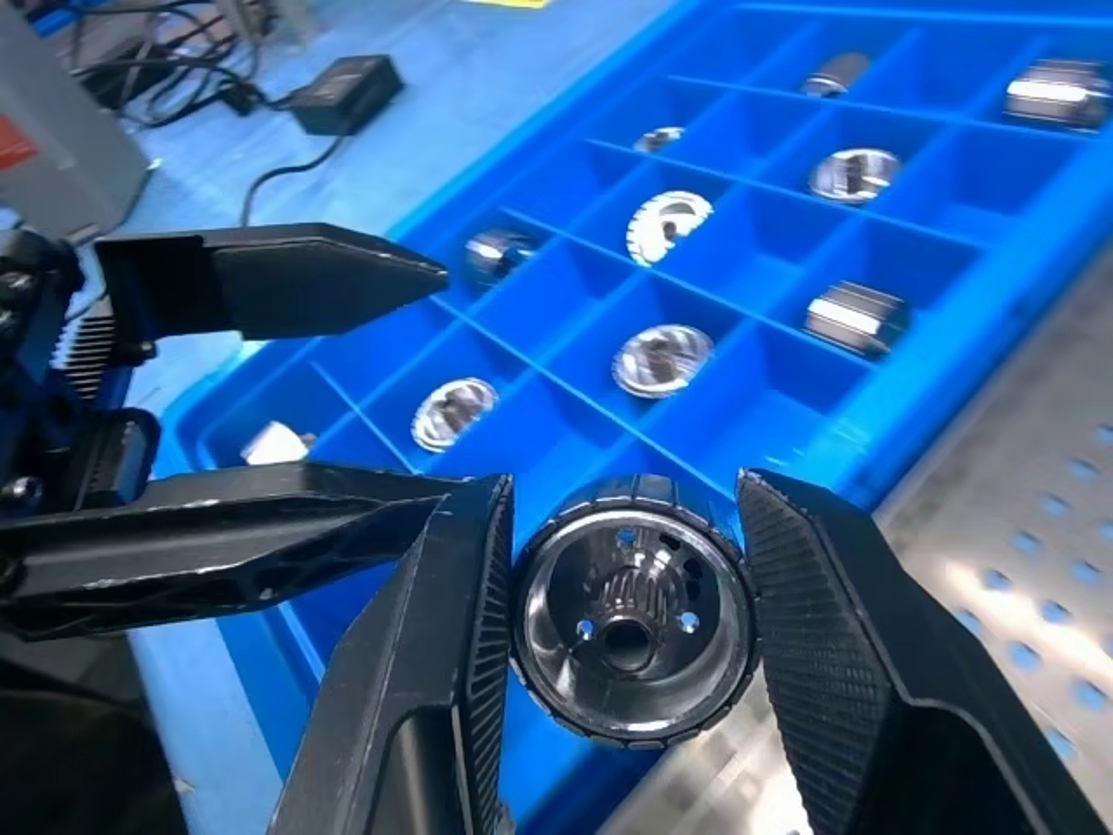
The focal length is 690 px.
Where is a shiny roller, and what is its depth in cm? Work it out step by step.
Pixel: (630, 609)
Endpoints: (541, 528), (725, 712)
Span in pixels = sqrt((725 - 541)^2 + (712 - 528)^2) = 260 px
Actual span: about 3.5 cm
Distance from the camera = focal length * actual span / span in pixels = 690 * 3.5 / 260 = 9.3 cm
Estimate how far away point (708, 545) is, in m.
0.092
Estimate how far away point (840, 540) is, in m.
0.074
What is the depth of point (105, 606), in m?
0.103
